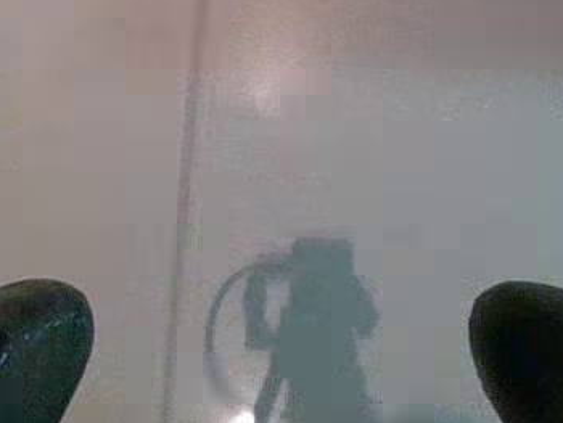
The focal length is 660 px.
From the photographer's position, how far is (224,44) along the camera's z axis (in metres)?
0.694

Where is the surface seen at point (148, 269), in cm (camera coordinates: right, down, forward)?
(-13.2, 5.8, 64.1)

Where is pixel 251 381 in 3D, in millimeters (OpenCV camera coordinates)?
(-29, 164, 620)

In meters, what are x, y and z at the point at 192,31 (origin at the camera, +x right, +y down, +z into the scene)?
(-0.095, -0.189, 0.699)

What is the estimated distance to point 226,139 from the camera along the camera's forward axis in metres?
0.671

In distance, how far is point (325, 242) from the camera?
650 mm

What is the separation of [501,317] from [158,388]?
0.559m

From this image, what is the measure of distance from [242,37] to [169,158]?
0.148 meters

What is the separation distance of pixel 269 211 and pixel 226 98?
126 millimetres

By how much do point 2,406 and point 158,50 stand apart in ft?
2.175

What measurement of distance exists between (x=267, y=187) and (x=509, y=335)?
56.9 cm

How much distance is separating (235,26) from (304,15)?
2.88 inches

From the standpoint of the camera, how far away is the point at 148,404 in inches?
24.07

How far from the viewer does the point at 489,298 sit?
10.5 centimetres

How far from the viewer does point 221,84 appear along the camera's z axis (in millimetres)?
682

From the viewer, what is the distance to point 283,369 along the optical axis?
0.624 metres

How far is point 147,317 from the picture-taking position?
0.630 m

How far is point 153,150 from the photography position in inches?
26.48
